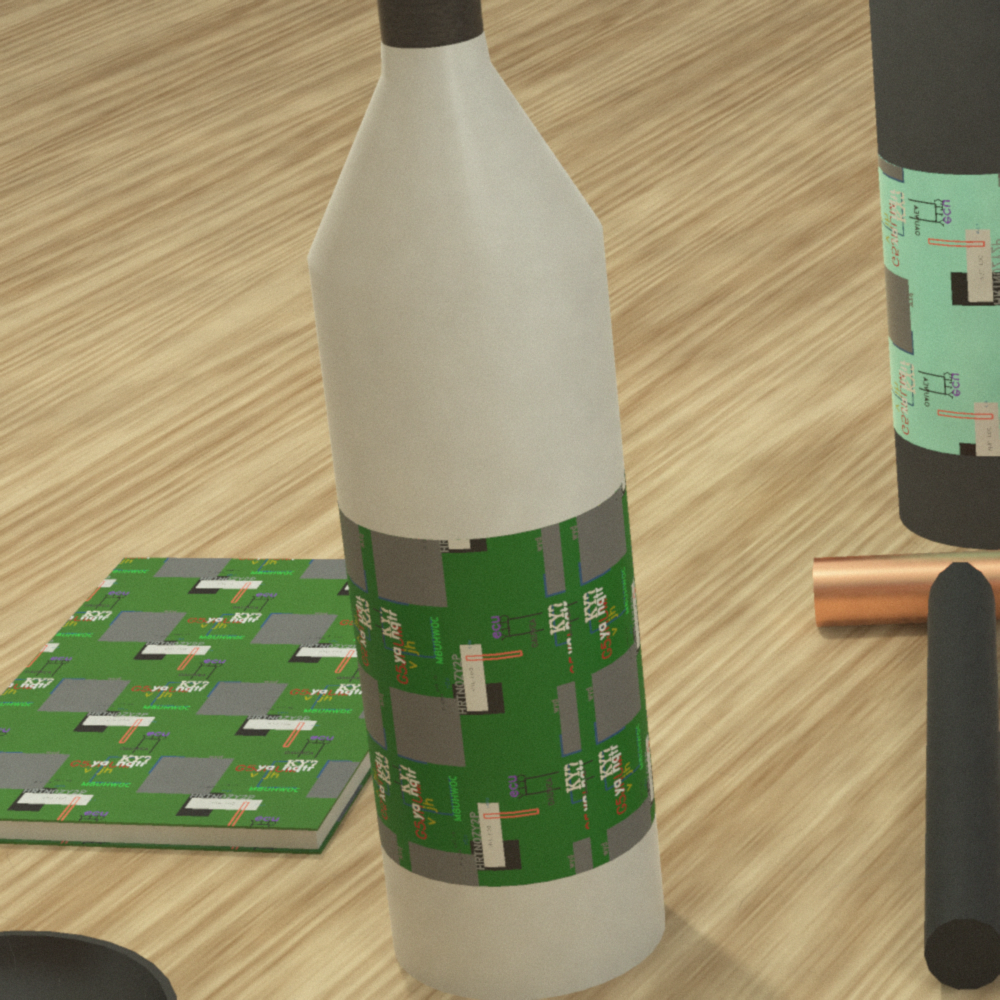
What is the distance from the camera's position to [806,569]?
1327mm

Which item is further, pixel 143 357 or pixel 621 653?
pixel 143 357

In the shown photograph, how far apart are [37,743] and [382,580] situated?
0.270 meters

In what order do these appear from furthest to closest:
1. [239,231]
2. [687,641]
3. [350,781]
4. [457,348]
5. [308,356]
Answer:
[239,231] → [308,356] → [687,641] → [350,781] → [457,348]

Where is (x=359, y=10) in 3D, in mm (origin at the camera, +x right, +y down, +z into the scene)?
(-98, -341, 2326)

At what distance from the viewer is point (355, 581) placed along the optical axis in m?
1.011

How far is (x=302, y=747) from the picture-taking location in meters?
1.196

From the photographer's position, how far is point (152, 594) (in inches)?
52.90

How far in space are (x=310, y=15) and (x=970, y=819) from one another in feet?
4.490

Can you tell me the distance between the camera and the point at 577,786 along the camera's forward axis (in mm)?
1013

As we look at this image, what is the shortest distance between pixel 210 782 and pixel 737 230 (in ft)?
2.197

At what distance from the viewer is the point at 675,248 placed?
1740 millimetres

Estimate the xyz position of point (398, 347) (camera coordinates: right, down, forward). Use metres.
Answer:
(-0.029, -0.044, 0.960)

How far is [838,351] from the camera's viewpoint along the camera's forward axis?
156.5 cm

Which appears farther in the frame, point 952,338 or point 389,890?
point 952,338

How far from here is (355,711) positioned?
1.220 m

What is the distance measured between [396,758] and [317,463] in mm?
486
